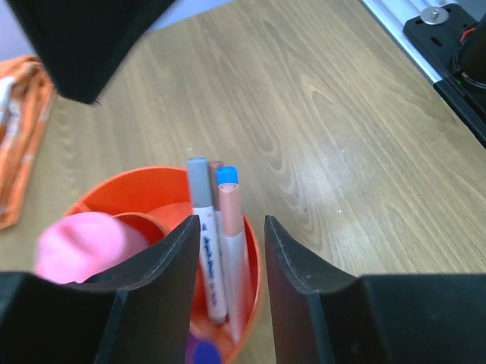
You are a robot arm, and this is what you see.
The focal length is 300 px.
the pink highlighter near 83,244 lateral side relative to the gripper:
Left
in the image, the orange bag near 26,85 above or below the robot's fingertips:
Above
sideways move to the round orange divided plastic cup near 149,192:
7.2 centimeters left
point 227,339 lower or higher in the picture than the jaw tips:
Lower
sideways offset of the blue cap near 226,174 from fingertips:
0.4 centimeters left
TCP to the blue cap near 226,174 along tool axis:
3.5 centimeters
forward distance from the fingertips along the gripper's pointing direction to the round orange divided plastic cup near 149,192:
7.0 centimeters
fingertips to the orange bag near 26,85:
37.0 centimeters
